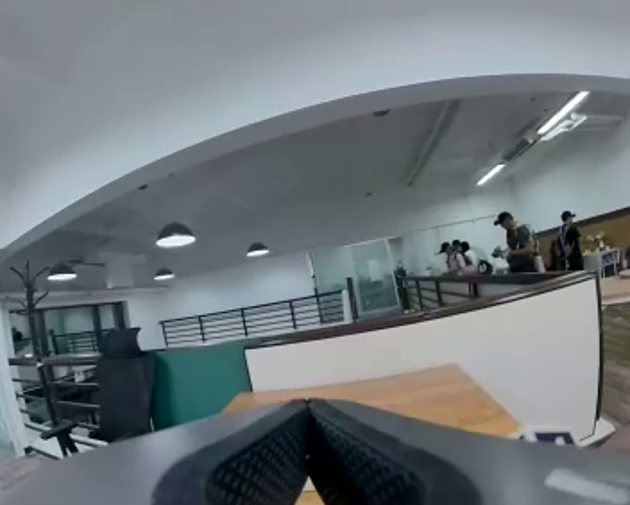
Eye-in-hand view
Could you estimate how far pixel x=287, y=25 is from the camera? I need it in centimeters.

142.6 cm

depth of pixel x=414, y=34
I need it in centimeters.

132.7 cm

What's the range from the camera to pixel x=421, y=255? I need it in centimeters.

511.1 cm

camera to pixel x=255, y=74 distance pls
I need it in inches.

56.5 in

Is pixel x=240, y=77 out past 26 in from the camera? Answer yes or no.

Yes

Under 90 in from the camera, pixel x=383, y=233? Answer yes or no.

No

